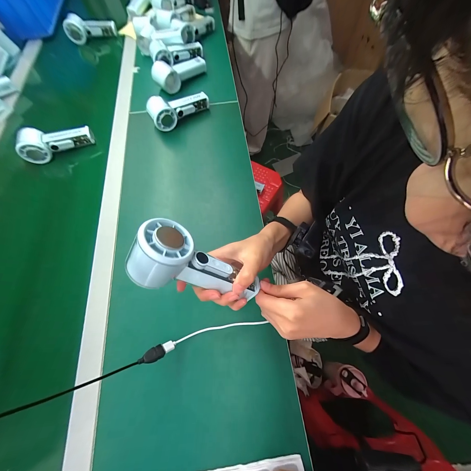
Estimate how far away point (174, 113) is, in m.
0.47
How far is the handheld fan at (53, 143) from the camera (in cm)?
47.4
